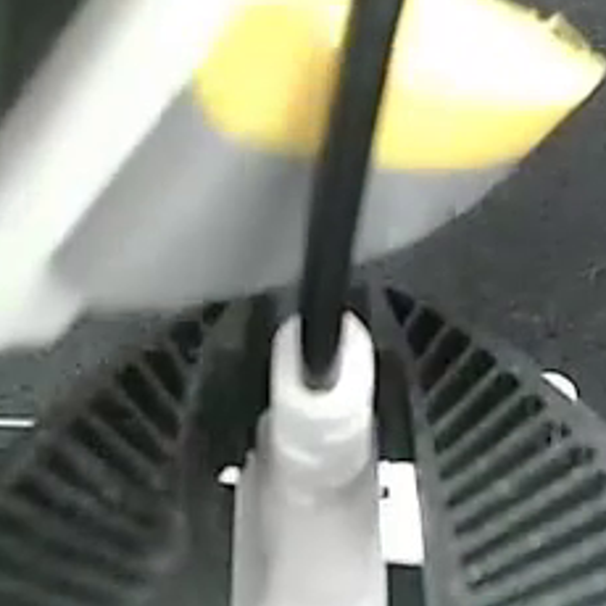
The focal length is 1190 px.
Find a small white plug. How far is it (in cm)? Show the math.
Pixel: (312, 596)
Opposite edges: (238, 492), (378, 492)
Size in the image = 378 − 238 = 140 px
Actual size ≈ 1.4 cm
Distance = focal length × actual size ÷ size in the image = 1190 × 1.4 ÷ 140 = 11.9 cm
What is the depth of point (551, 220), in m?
0.209
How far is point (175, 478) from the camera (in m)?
0.097
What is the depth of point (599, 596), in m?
0.084
